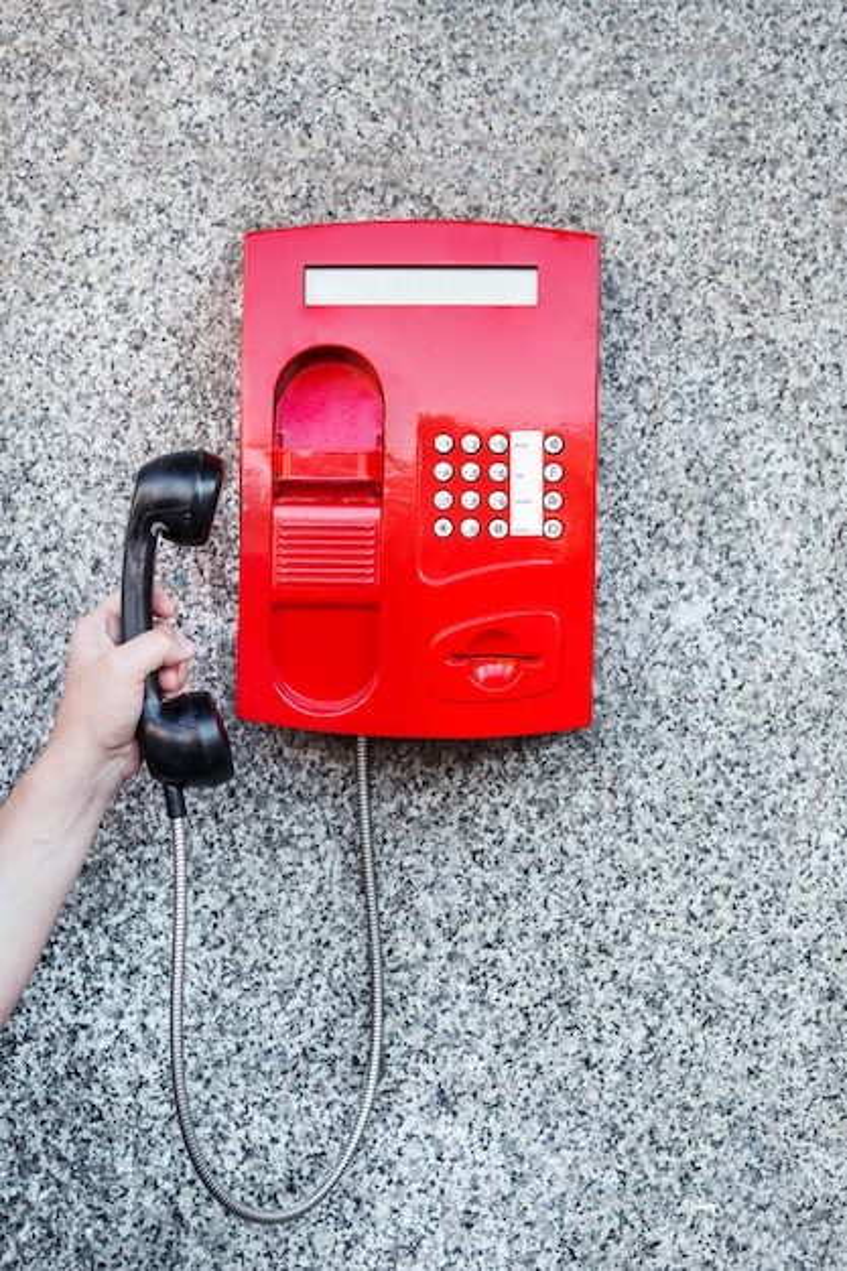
The span of the red plastic casing along its longest direction is 1 foot.
From the lens, the red plastic casing is about 4 feet away.
Measured from the camera, the white label panel near (421, 285) is 4 feet away.
